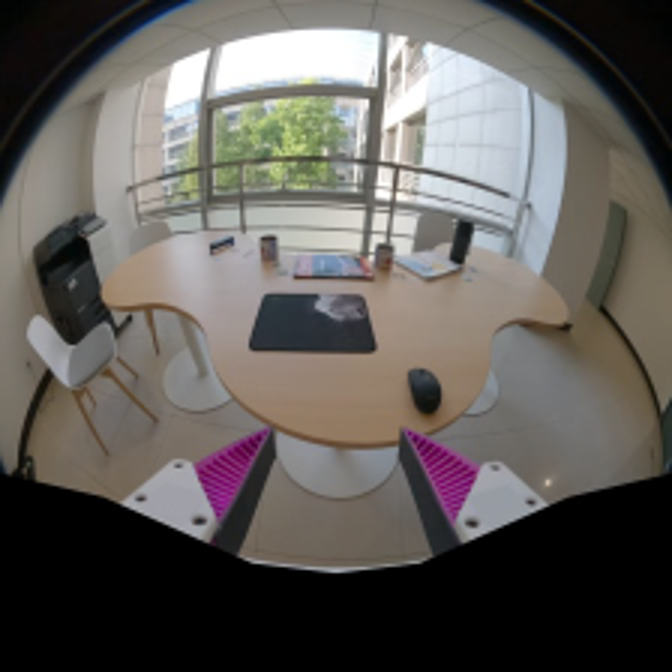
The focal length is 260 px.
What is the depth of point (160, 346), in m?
1.59
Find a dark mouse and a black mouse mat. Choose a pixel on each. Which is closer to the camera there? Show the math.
Dark mouse: pixel (424, 391), depth ≈ 47.2 cm
Black mouse mat: pixel (313, 322), depth ≈ 66.8 cm
Compare the depths: 47.2 < 66.8
Closer: dark mouse
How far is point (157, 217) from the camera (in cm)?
203.7
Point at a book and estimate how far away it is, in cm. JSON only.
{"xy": [331, 265], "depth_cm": 93.5}
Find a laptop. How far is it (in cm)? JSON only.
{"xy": [430, 265], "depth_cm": 100.5}
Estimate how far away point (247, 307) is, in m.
0.71
